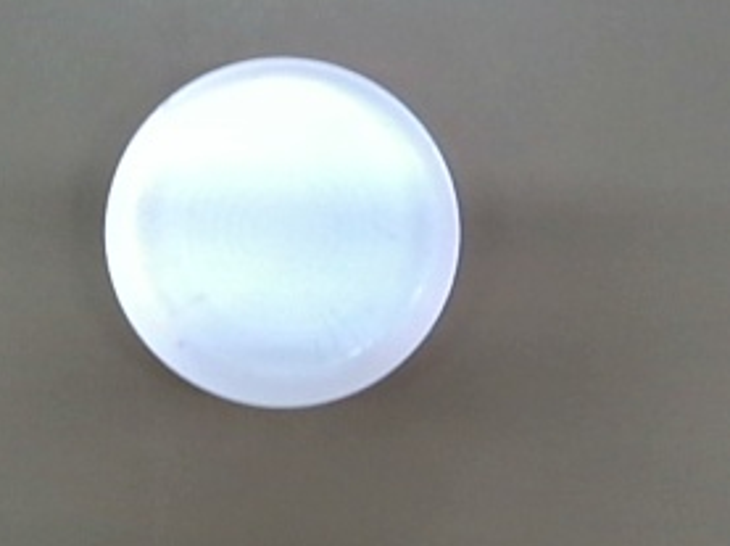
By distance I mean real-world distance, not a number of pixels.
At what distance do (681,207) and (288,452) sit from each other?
255 millimetres

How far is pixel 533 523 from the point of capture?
1.960 feet

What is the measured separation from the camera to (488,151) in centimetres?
54.5

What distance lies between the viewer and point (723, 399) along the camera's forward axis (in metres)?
0.586

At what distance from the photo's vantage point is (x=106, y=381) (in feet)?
1.847

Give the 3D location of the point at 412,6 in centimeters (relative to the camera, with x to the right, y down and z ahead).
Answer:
(2.4, -13.8, 52.4)

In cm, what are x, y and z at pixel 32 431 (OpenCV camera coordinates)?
(-18.7, 8.9, 56.7)

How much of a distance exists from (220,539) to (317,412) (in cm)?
9.5

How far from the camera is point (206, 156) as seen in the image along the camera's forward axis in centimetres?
53.2

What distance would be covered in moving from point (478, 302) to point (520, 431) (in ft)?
0.262

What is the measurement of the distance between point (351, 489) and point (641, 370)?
17.6 cm

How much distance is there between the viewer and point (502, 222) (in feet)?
1.819

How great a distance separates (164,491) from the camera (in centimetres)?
58.1

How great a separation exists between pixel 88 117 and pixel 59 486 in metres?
0.211

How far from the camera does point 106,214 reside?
1.774 feet

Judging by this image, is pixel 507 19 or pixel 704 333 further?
pixel 704 333

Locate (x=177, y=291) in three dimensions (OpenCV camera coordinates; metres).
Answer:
(-0.101, 0.010, 0.548)

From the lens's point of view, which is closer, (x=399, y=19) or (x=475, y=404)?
(x=399, y=19)

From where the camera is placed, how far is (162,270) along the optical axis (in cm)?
54.4

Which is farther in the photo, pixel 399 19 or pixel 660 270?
pixel 660 270

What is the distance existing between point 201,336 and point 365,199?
0.380ft
